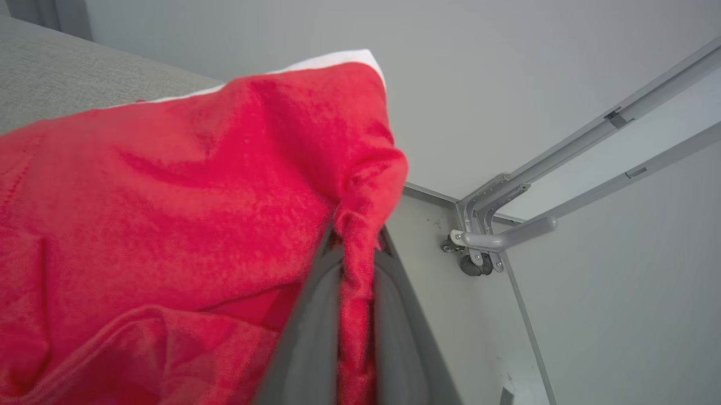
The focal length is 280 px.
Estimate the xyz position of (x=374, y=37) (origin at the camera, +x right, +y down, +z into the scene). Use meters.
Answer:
(0.026, -0.283, 0.482)

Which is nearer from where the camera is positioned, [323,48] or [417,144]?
[323,48]

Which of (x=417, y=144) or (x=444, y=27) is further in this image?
(x=417, y=144)

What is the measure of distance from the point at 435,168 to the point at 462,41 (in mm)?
338

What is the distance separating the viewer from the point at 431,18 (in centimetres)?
46.3

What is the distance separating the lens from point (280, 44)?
47.7cm

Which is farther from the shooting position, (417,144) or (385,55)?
(417,144)

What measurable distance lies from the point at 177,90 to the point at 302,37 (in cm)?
30.5

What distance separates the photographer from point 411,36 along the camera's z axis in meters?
0.48

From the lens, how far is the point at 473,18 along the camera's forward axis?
18.43 inches

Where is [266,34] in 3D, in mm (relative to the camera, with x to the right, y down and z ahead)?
(-156, -277, 462)

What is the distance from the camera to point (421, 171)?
777mm

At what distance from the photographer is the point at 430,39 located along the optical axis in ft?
1.61

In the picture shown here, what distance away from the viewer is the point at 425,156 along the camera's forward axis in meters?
0.72

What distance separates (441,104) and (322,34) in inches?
11.22

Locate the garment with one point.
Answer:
[169, 197]

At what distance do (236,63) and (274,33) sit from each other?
3.60 inches

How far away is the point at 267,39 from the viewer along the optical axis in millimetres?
469
